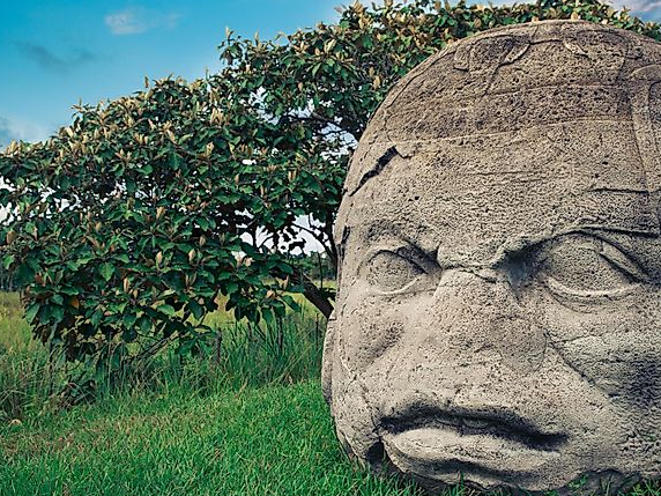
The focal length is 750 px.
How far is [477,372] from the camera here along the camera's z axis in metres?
2.85

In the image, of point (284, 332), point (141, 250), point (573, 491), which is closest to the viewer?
point (573, 491)

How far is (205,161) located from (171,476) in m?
3.14

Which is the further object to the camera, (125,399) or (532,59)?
(125,399)

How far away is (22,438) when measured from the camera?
15.7 ft

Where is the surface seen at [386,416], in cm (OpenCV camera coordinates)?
(23, 71, 314)

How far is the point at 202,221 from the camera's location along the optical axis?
19.6ft

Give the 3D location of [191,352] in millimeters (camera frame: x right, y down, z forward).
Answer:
(-1122, 843, 6194)

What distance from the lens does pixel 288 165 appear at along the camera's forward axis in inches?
246

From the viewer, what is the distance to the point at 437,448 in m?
2.95

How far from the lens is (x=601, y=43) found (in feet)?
10.4

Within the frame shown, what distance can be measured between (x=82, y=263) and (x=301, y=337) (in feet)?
7.31

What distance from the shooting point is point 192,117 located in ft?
21.5

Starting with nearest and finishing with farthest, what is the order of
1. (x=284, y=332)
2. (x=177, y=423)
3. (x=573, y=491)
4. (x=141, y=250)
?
(x=573, y=491) → (x=177, y=423) → (x=141, y=250) → (x=284, y=332)

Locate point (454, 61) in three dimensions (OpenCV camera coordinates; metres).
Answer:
(0.55, -0.83, 3.34)

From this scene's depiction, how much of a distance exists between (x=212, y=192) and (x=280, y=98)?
1.22 meters

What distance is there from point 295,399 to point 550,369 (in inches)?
106

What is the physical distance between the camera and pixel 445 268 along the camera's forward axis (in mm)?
3055

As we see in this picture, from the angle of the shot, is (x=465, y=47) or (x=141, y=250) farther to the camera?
(x=141, y=250)

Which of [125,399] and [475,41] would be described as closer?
[475,41]

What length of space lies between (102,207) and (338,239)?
3.19 m

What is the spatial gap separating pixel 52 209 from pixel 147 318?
138cm

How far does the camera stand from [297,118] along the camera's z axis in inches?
270
